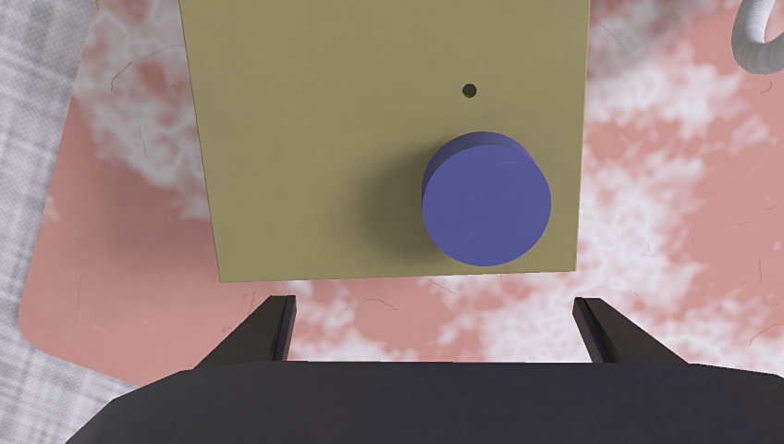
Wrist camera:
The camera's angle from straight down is 20°.
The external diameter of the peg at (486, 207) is 4 cm.
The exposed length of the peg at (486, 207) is 2 cm.
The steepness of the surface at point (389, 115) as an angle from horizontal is 0°.
